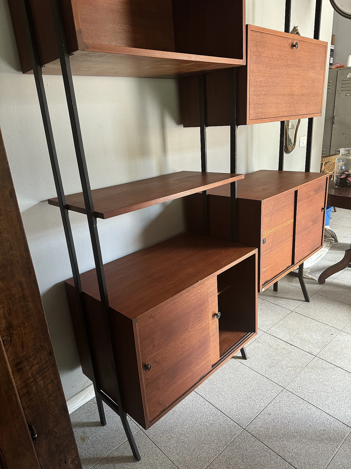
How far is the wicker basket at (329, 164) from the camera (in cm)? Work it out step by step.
Endpoints: (331, 154), (331, 177)
Real size ~ 26.5 cm
Size in the image = 177 - 154 = 23 px
Focal length ~ 330 px
Depth = focal length * real size / size in the image = 330 * 26.5 / 23 = 380.2 cm
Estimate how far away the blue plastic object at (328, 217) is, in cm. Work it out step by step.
Endpoints: (329, 206), (325, 226)
Real size ~ 22.6 cm
Size in the image = sqrt((329 - 325)**2 + (226 - 206)**2) = 20 px
Depth = focal length * real size / size in the image = 330 * 22.6 / 20 = 372.9 cm
